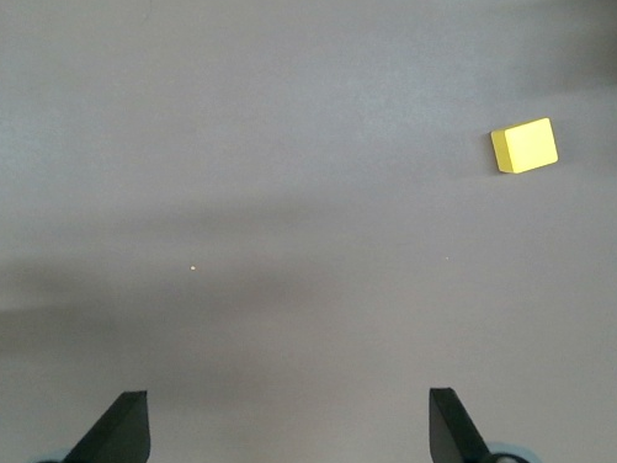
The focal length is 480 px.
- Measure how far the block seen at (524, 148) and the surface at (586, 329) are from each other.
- ~252 millimetres
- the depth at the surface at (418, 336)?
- ~595 millimetres
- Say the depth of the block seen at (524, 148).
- ~507 millimetres
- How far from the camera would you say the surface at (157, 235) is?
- ~590 millimetres
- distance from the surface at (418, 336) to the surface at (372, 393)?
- ~95 millimetres
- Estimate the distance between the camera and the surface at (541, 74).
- ~537 millimetres
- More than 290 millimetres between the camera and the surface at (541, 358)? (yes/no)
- Yes
